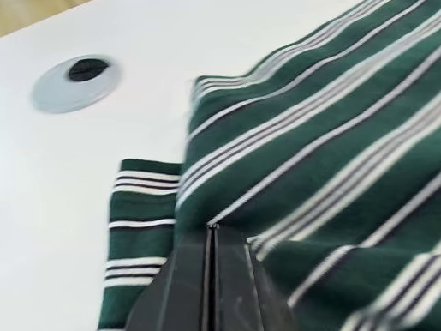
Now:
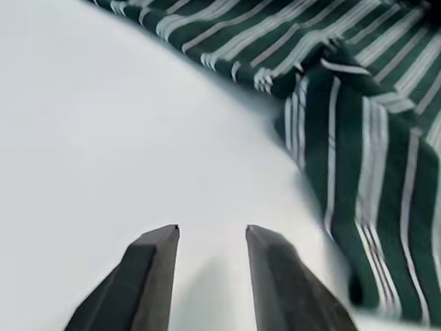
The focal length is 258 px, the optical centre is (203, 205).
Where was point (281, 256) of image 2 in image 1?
on the gripper
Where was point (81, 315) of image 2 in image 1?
on the gripper
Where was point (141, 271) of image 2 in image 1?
on the gripper
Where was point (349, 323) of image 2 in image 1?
on the gripper
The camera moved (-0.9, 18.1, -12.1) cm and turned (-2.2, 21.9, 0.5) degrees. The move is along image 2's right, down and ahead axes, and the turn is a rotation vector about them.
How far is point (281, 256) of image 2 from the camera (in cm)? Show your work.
In image 1: it moves with the camera, so can't triangulate
Depth by eye: about 7.1 cm
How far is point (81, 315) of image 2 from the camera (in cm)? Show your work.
In image 1: it moves with the camera, so can't triangulate
Depth by eye: about 5.8 cm
